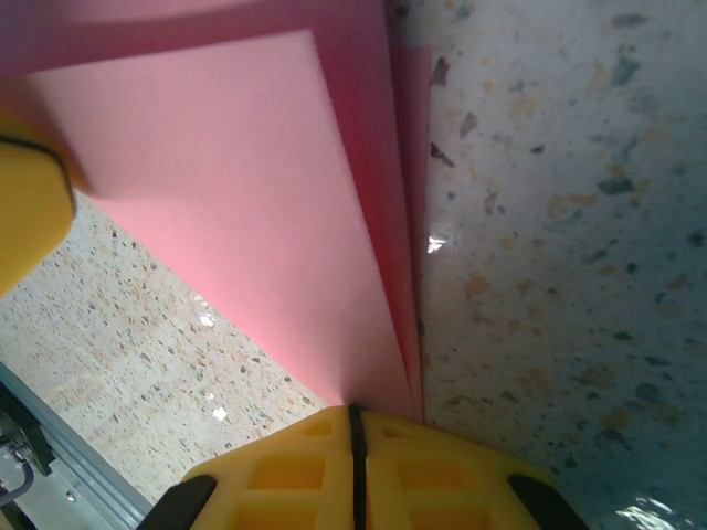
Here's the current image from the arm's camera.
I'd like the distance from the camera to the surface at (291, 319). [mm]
84
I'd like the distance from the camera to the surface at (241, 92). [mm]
52
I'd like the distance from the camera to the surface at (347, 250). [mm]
64
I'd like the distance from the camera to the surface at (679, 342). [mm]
51
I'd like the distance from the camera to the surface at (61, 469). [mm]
338
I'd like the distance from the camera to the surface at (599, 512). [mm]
68
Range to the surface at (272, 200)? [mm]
63
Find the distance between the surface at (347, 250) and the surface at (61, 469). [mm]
393
